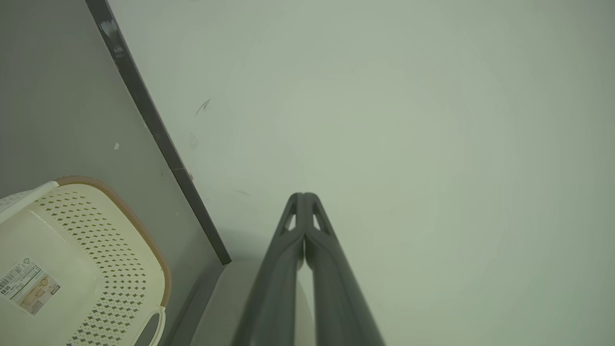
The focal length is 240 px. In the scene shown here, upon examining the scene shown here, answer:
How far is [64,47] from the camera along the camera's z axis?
1.331 feet

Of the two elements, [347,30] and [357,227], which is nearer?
[347,30]

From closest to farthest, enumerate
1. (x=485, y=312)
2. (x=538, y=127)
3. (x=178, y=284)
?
(x=538, y=127) < (x=178, y=284) < (x=485, y=312)

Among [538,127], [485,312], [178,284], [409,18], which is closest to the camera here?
[409,18]

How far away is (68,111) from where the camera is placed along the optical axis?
1.364 feet

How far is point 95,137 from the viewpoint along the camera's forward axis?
1.532 ft

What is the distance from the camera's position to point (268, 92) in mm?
522

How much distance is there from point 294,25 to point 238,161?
0.358m

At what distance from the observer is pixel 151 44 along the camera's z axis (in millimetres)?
491

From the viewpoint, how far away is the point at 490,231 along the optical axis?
631 mm

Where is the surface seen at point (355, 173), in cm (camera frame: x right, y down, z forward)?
(12.1, -2.9, 60.7)

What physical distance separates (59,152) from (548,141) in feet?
3.217

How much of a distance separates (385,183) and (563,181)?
41.6 centimetres

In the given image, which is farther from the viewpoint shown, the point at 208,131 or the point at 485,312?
the point at 485,312

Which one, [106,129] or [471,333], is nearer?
[106,129]

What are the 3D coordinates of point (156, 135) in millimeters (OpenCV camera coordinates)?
(-415, -135, 620)

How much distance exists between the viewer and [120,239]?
40.5 centimetres

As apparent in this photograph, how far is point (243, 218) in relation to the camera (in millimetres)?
771

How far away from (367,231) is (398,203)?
136 millimetres

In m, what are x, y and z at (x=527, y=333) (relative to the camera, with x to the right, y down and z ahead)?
(0.900, 0.614, 0.898)

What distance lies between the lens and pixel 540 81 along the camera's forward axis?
1.382 feet

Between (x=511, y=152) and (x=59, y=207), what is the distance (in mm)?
883

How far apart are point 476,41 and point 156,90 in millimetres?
695
